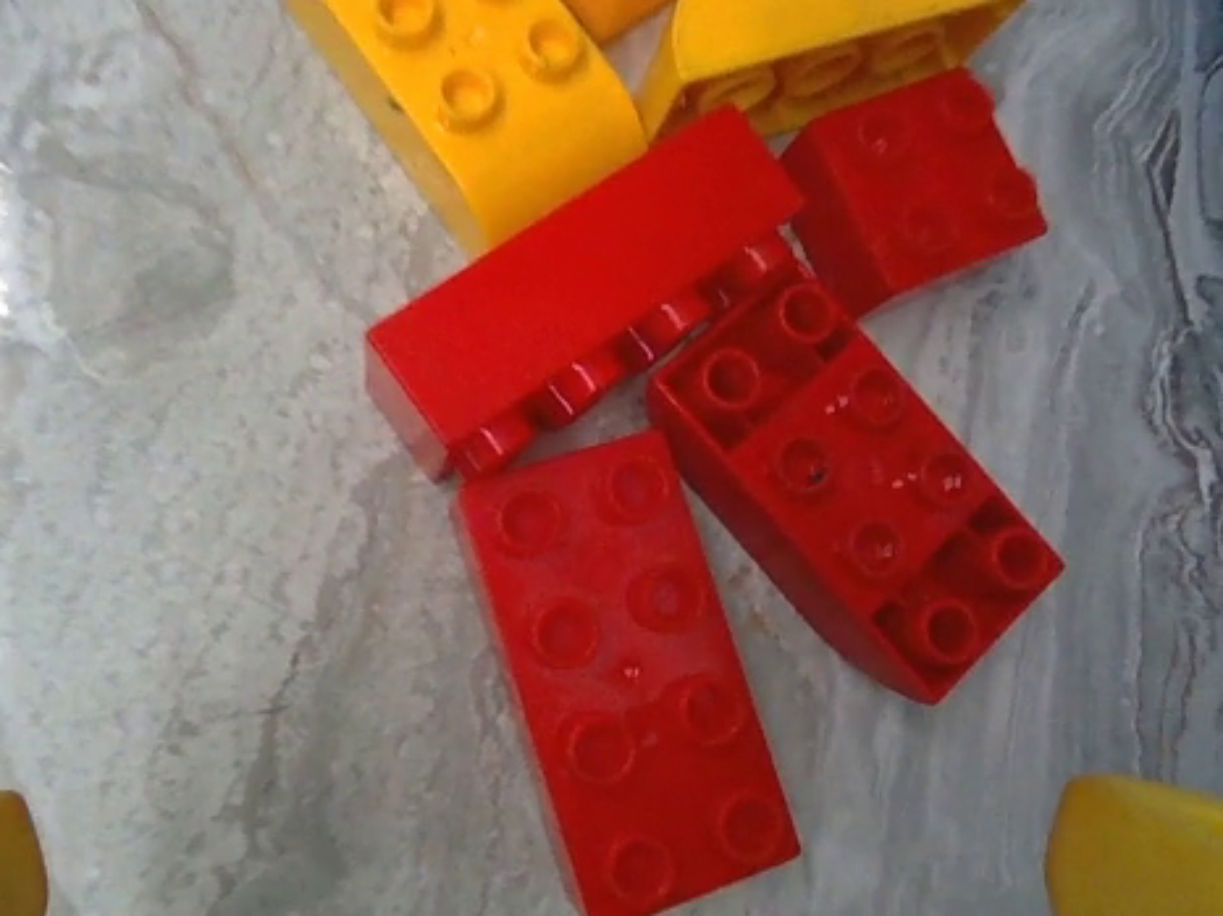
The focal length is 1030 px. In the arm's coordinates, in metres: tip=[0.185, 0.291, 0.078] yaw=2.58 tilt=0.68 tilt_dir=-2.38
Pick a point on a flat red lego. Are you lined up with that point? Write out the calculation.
Flat red lego: at (625, 683)
Where the gripper would land, going straight down: (464, 771)
Gap right in the image ≈ 0.020 m
Gap up in the image ≈ 0.013 m
Image right, in the arm's axes = (cos(yaw), sin(yaw)) = (cos(2.58), sin(2.58)) = (-0.846, 0.533)
Image up, in the arm's axes = (-sin(yaw), cos(yaw)) = (-0.533, -0.846)
Move = gap right * image right + gap up * image up = 0.020 * (-0.846, 0.533) + 0.013 * (-0.533, -0.846) = (-0.024, 0.000) m
Target = tip + move = (0.185, 0.291) + (-0.024, 0.000) = (0.161, 0.291) m
Distance to move = sqrt((-0.024)^2 + 0.000^2) = 0.024 m
Lined up (within 0.02 m)? 0.024 >= 0.02, so no
